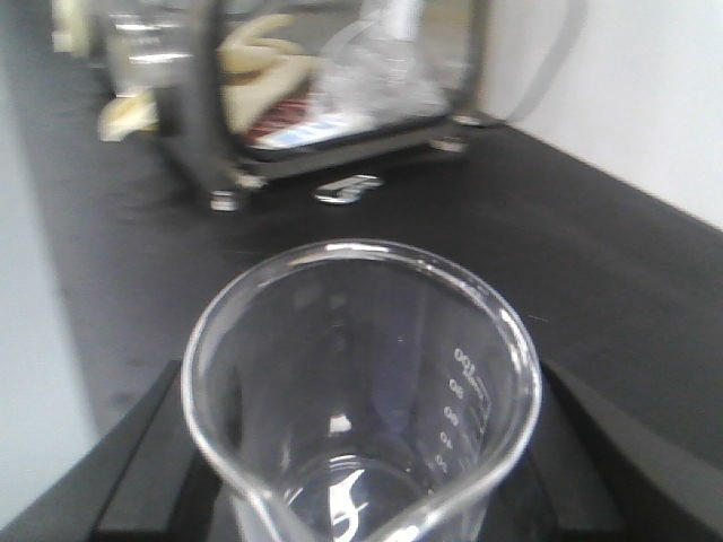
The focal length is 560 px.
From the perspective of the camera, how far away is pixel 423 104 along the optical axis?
0.82m

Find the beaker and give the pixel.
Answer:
(362, 383)

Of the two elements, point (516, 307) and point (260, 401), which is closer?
point (260, 401)

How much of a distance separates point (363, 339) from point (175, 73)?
1.974 ft

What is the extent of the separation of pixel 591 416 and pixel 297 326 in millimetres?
63

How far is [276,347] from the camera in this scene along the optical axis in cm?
12.3

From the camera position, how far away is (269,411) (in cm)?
12.3

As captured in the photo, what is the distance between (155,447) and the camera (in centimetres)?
8.6

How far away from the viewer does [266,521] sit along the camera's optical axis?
0.09 metres

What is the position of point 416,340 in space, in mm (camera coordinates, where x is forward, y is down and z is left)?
(128, 20, -13)

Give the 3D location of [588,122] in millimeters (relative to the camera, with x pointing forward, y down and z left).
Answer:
(847, -201, -346)

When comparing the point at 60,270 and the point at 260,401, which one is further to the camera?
the point at 60,270

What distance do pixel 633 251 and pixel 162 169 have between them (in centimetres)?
66.7

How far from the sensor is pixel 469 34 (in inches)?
31.25

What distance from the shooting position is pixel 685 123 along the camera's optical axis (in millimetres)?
723

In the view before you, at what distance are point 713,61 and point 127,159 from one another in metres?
0.81

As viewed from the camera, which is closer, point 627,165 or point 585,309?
point 585,309

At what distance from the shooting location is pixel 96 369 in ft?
1.69
